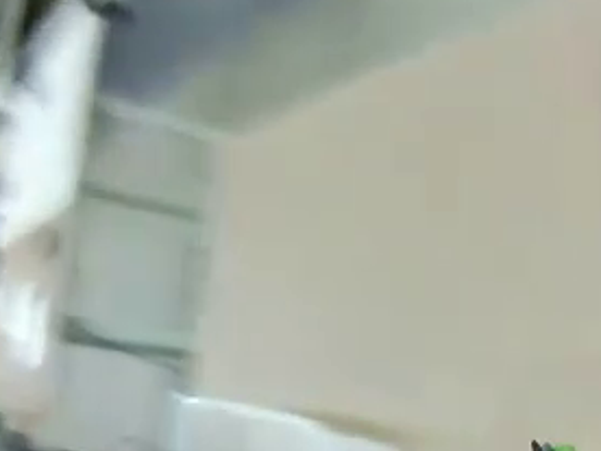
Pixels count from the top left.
does pixel column 556, row 362 sit closer to the lens than pixel column 449, row 351 does
Write 1 for yes and 0 for no. -> 1
Between pixel column 347, row 101 and pixel column 399, row 25, what's the distance? (in cm) -> 146.1 cm
What's the distance from my viewpoint to pixel column 338, row 218? (in cm) -> 86.6 cm
